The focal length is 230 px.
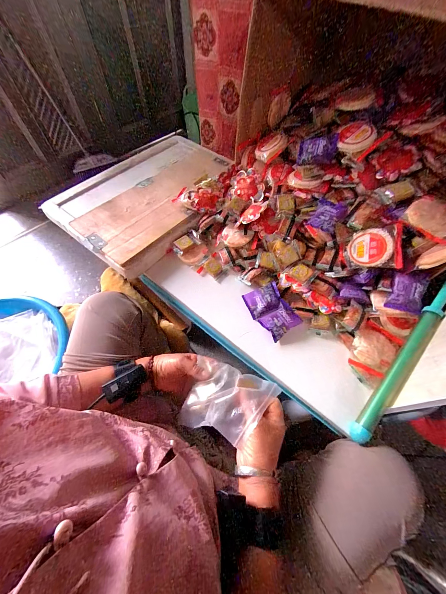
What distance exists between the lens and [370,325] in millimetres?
482

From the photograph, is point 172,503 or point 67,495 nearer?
point 67,495

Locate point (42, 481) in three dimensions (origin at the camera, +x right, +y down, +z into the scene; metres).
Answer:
(-0.154, 0.158, 0.196)

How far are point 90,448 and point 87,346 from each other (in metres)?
0.26

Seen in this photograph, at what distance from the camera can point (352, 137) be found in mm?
496

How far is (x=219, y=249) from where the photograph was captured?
60.3 cm

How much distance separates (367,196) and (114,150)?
5.335 feet

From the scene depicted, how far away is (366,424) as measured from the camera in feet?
1.27

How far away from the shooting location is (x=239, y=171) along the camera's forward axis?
0.63 m

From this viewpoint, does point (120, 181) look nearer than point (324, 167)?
No

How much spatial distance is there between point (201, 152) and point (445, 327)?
87.0cm

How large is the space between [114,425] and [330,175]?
24.70 inches

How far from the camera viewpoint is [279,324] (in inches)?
19.33

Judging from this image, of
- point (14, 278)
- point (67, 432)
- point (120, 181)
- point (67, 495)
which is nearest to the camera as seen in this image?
point (67, 495)

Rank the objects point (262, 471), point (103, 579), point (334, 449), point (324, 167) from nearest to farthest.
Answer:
1. point (103, 579)
2. point (262, 471)
3. point (334, 449)
4. point (324, 167)

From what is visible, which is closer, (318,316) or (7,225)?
(318,316)

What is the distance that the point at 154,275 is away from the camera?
590 millimetres

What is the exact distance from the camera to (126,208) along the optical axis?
66.5cm

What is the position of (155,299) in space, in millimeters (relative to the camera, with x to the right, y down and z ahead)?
(-202, 7, 686)

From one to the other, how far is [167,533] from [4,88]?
1.85m

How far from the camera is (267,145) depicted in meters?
0.58

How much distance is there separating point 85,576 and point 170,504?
9.6 centimetres

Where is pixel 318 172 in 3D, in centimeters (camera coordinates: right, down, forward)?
(21.8, -28.5, 52.6)
